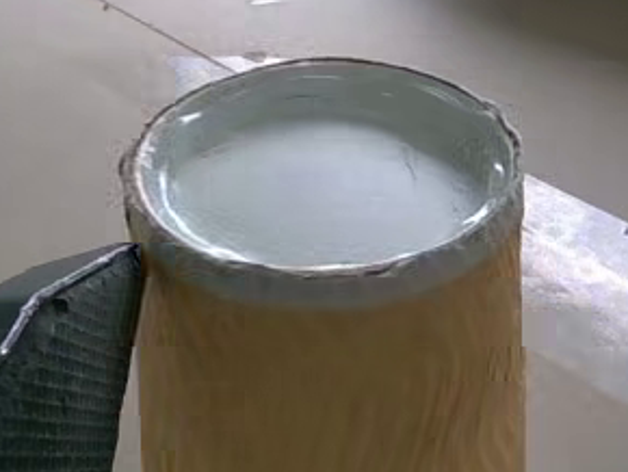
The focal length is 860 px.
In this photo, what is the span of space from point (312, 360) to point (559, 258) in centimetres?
12.4

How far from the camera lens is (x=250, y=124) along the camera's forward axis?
0.128 m

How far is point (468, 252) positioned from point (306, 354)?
23 millimetres

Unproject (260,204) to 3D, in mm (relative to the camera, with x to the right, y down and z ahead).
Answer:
(-7, -4, 113)

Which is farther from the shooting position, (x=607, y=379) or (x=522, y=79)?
(x=522, y=79)

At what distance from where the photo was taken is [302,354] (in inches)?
4.08

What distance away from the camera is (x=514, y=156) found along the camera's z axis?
0.116m

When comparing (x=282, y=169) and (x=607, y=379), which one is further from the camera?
(x=607, y=379)

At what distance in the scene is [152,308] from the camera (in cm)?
11.5

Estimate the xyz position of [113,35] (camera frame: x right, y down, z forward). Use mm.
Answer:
(-74, -75, 320)

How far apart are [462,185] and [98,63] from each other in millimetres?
220

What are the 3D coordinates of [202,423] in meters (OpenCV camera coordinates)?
(-0.014, 0.024, 0.115)

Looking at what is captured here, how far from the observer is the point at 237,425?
11.2 centimetres

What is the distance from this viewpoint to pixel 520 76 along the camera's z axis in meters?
0.282

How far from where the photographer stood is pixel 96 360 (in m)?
0.087

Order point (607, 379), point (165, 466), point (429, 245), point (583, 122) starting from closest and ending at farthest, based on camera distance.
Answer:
1. point (429, 245)
2. point (165, 466)
3. point (607, 379)
4. point (583, 122)

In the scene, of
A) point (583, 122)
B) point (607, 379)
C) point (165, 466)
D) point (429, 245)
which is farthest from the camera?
point (583, 122)

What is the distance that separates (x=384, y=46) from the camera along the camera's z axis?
304 mm

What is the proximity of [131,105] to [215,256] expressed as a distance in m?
0.190

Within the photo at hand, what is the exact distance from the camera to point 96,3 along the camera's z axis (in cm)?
34.3

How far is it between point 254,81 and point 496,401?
2.34 inches

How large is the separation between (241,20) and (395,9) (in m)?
0.060
